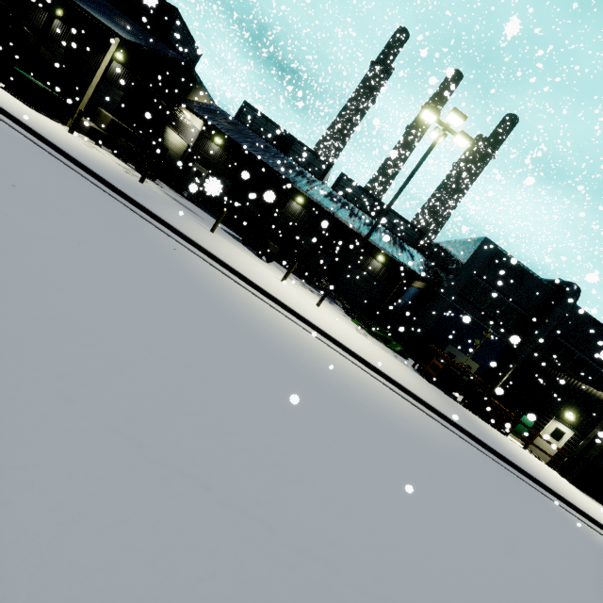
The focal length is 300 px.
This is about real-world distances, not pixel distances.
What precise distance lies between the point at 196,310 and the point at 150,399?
9.12 ft

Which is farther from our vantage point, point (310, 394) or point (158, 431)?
point (310, 394)

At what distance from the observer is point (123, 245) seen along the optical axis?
20.1ft

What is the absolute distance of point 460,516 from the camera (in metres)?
4.84

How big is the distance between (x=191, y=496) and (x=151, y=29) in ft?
97.8

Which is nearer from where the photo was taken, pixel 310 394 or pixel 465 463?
pixel 310 394

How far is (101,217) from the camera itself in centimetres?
685

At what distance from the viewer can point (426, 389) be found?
12828 mm

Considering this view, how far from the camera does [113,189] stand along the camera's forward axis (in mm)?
9547

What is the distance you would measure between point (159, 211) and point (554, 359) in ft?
92.2

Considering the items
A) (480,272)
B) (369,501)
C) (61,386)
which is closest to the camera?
(61,386)

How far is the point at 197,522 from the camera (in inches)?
84.2

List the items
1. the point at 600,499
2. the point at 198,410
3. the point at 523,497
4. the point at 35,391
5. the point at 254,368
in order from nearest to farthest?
the point at 35,391 → the point at 198,410 → the point at 254,368 → the point at 523,497 → the point at 600,499

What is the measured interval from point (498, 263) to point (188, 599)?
83.4 ft

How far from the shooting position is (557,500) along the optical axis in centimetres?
1049

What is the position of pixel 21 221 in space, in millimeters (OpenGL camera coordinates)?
(-4067, 1155, -4375)

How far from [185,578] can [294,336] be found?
21.0ft

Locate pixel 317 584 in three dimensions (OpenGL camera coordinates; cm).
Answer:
(13, -216, -230)

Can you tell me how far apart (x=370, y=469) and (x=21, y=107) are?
16821 millimetres

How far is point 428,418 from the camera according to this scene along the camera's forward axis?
9.55 meters

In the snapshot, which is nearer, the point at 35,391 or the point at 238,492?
the point at 35,391

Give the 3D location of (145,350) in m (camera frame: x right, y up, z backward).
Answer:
(-1.82, -0.58, -3.52)

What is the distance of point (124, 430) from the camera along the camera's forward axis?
2430 mm
